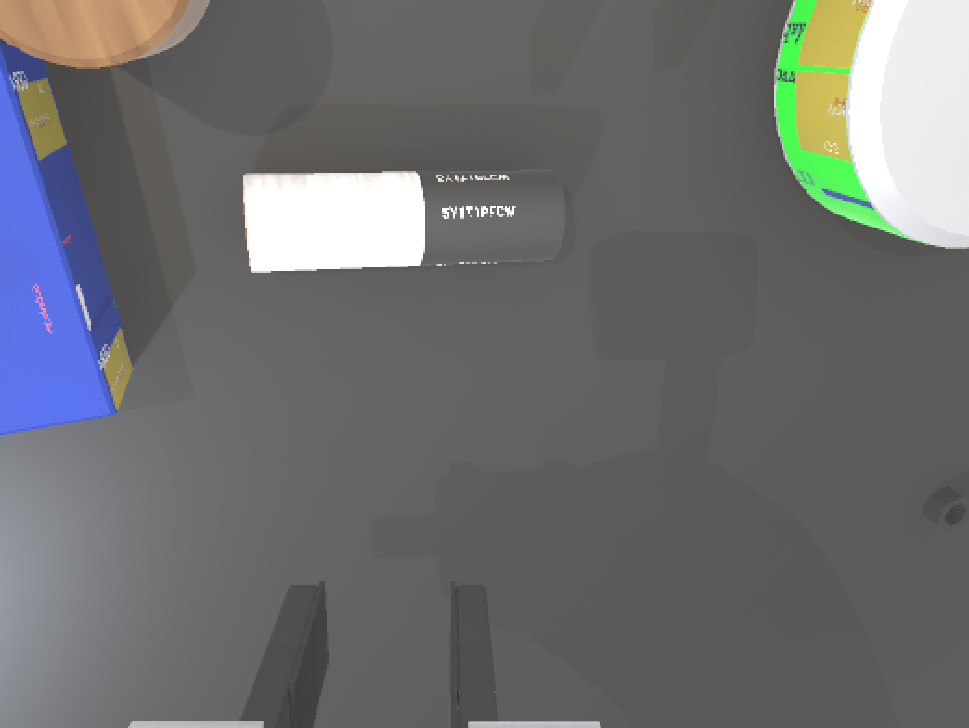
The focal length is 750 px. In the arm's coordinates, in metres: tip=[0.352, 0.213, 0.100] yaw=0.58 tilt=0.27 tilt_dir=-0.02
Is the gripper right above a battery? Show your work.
Battery: at (401, 218)
Spot straight below the gripper: (338, 385)
Offset right in the picture ≈ 0.015 m
Offset up in the picture ≈ 0.048 m
Picture right, in the arm's axes = (cos(yaw), sin(yaw)) = (cos(0.58), sin(0.58)) = (0.836, 0.548)
Picture up, in the arm's axes = (-sin(yaw), cos(yaw)) = (-0.548, 0.836)
Move = offset right · picture right + offset up · picture up = 0.015 · (0.836, 0.548) + 0.048 · (-0.548, 0.836) = (-0.014, 0.048) m
Target = tip + move = (0.352, 0.213) + (-0.014, 0.048) = (0.338, 0.261) m
Length of the move = √((-0.014)² + 0.048²) = 0.050 m
Lined up (within 0.02 m)? 0.050 ≥ 0.02, so no
